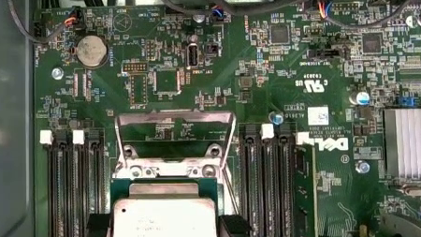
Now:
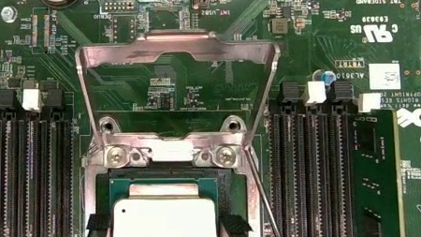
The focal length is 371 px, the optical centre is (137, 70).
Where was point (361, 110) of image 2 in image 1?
[297, 142]
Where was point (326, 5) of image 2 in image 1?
[278, 66]
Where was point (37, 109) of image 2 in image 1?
[82, 143]
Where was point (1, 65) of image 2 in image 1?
[53, 109]
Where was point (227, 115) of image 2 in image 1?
[210, 143]
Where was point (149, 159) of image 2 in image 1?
[157, 174]
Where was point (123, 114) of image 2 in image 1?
[139, 143]
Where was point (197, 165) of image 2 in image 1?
[190, 177]
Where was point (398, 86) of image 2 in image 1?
[327, 123]
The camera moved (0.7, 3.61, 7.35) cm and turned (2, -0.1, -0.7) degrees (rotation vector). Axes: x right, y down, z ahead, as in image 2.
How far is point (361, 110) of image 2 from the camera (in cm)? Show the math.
In image 1: (297, 142)
Lens distortion: small
With the camera's turn undone = (297, 142) rotated by (-2, 0.1, 0.7) degrees = (298, 158)
Shift in x = 298 - 361 = -63 px
Pixels from centre = 298 - 137 = 161 px
Depth = (focal length * move right - pixels from centre * move ahead) / shift = (371 * 0.7 - 161 * 7.35) / (-63) = (259.7 - 1183.35) / (-63) = -923.65 / (-63) = 14.7 cm
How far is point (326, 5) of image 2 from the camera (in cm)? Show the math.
In image 1: (278, 66)
Lens distortion: small
With the camera's turn undone = (278, 66) rotated by (-2, 0.1, 0.7) degrees = (279, 81)
Shift in y = 81 - 5 = 76 px
Pixels from centre = 81 - 70 = 11 px
Depth = (focal length * move down - pixels from centre * move ahead) / shift = (371 * 3.61 - 11 * 7.35) / 76 = (1339.31 - 80.85) / 76 = 1258.46 / 76 = 16.6 cm
